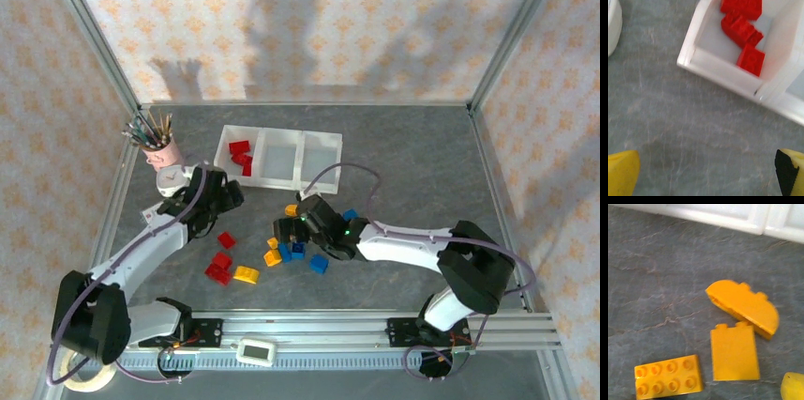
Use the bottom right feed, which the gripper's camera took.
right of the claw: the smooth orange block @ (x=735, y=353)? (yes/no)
yes
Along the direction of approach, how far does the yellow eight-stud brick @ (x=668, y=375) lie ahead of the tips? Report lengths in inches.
2.4 inches
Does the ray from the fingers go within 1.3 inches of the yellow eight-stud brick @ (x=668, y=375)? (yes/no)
no
